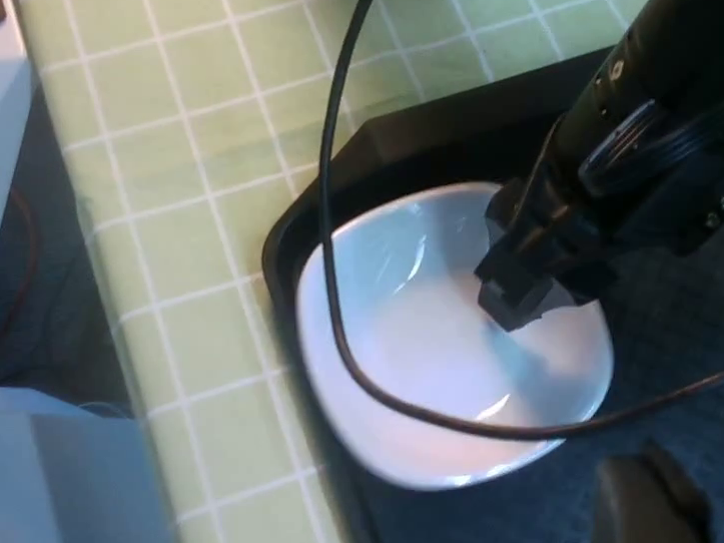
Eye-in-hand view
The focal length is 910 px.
- How far away from the viewer does the point at (669, 74) sit, in cm?
- 26.4 centimeters
- Estimate how far from the lens the point at (39, 339) is. (in cm)
- 106.5 centimeters
- Distance of the point at (23, 113) from the lens, in cm?
- 49.9 centimeters
- So how far away from us is the point at (104, 50) in this picture, in cm?
- 46.7 centimeters
- What's the camera depth reading for the point at (514, 510), in cm?
- 37.9 centimeters
- Judge whether the point at (339, 418) lies more than 57 centimeters away from the camera. (yes/no)
- No
- The point at (454, 62) — depth, in cm?
- 45.9 centimeters
